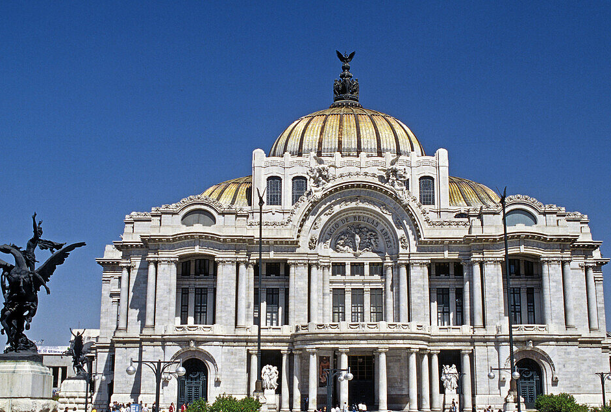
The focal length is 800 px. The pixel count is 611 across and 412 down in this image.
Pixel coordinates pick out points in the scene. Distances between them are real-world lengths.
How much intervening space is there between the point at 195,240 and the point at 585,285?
3783 cm

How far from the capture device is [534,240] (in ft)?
244

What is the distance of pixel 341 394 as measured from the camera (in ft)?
216

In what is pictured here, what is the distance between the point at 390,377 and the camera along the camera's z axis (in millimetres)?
73224

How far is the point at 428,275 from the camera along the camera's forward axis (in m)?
77.3

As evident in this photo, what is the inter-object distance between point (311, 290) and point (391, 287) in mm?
7771

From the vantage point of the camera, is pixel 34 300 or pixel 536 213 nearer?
pixel 34 300

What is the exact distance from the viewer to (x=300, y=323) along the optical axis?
74.6 meters

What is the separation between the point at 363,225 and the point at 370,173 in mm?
5212

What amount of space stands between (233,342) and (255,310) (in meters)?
4.81

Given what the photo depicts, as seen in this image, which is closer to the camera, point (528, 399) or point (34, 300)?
point (34, 300)

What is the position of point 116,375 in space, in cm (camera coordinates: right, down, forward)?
(-1735, 1554, 7392)

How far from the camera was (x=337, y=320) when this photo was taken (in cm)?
7775

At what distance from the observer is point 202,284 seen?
77.5m

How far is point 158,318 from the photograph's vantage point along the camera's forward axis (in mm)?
73439

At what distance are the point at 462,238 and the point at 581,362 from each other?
50.8 ft

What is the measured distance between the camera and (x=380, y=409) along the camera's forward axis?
67.6 meters

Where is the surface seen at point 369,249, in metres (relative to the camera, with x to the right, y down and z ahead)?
(6.31, 4.24, 78.84)

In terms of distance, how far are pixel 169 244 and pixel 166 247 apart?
39 cm

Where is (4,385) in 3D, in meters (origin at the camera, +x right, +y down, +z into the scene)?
(-8.45, 5.03, 22.64)
